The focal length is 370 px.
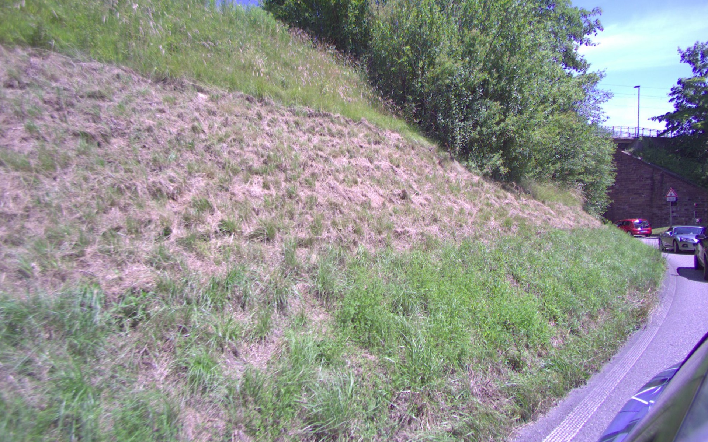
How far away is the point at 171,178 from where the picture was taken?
11.9ft

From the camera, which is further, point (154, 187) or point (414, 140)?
point (414, 140)

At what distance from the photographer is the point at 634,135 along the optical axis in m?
35.9

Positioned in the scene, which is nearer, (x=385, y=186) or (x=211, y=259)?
(x=211, y=259)

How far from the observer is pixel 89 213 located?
9.53ft

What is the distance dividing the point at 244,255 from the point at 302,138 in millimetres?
3154

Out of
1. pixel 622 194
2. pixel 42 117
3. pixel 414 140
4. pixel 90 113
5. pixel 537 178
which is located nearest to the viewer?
pixel 42 117

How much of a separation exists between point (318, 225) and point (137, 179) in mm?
1783

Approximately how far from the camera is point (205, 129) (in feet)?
16.1

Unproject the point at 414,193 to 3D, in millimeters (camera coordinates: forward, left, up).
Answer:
(6110, -1094, 367)

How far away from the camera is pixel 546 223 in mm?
7558

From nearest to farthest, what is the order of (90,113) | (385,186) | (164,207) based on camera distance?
(164,207), (90,113), (385,186)

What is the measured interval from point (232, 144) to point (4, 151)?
2.28m

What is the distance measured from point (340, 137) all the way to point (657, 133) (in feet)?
143

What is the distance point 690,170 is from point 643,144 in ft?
15.3

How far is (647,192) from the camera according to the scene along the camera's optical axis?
3492 cm

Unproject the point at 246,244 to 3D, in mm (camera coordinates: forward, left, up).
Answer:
(3328, 934, -237)

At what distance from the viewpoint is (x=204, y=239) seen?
3.22 m

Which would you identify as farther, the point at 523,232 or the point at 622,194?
the point at 622,194

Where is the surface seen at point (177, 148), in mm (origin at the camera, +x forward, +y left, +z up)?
(4210, 1973, 759)

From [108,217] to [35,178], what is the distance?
64 centimetres

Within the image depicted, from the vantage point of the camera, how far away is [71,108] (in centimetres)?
410

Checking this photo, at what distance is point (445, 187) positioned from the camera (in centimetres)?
708
